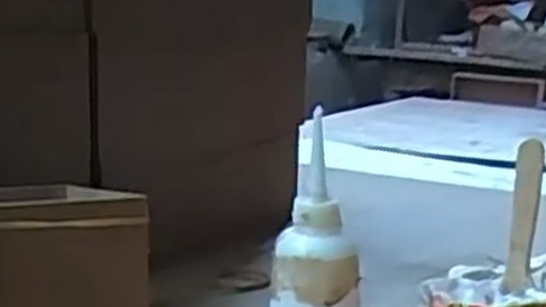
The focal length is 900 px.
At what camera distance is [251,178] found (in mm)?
969

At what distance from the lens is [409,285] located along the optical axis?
78.3cm

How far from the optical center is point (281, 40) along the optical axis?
1.139 meters

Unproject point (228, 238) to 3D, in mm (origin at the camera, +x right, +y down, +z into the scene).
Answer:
(-49, 92, 969)

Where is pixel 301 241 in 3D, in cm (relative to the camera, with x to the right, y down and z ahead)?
(1.8, 5.6, 57.2)

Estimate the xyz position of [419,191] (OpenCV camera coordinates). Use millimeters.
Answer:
(191, 49, 1173)

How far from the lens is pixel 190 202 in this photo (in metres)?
0.913

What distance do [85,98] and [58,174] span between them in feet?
0.245

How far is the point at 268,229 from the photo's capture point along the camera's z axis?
101.6 cm

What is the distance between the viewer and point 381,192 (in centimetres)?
116.0

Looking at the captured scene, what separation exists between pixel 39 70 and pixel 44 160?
0.091 metres

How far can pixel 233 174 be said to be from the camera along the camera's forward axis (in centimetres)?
94.3

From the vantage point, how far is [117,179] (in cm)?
83.3

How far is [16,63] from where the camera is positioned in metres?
0.665

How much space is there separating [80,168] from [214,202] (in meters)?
0.209
